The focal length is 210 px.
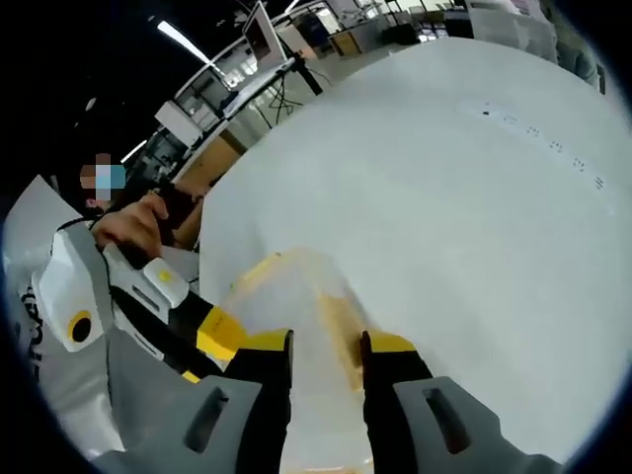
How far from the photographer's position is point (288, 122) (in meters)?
0.529

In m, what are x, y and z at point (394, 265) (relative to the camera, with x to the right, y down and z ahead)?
(0.068, 0.024, 0.193)

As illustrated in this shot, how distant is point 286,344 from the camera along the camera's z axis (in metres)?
0.084

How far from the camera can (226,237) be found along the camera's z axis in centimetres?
38.6

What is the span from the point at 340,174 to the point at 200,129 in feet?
16.851

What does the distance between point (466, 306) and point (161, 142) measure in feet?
17.789

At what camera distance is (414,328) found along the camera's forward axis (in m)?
0.156

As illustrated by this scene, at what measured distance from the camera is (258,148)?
0.543m

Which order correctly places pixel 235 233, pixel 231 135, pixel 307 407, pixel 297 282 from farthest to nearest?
1. pixel 231 135
2. pixel 235 233
3. pixel 297 282
4. pixel 307 407

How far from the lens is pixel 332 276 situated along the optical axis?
222mm

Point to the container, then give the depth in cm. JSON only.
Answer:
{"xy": [296, 296], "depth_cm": 23.4}

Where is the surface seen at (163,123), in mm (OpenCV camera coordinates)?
(-3647, -2652, 3147)

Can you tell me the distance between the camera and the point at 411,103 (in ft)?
0.993

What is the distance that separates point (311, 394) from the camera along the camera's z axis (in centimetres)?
16.7

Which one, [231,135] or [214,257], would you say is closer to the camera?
[214,257]

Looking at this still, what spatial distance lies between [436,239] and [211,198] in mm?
590

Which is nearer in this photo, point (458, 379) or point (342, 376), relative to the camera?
point (458, 379)

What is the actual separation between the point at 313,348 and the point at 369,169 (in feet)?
0.766
